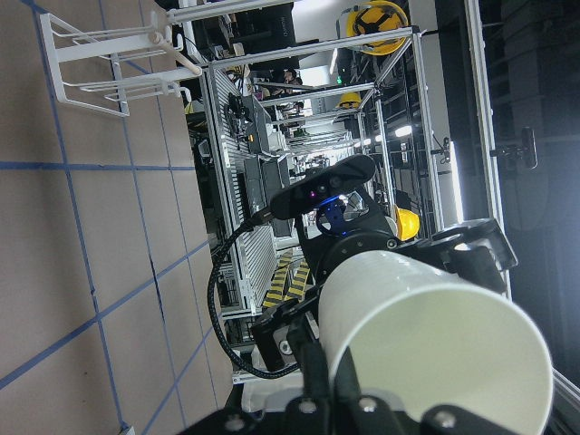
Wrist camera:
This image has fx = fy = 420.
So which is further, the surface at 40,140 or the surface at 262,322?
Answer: The surface at 40,140.
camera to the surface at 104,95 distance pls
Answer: 79.4cm.
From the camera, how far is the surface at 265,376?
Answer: 25.9cm.
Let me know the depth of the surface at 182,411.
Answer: 95.3cm.
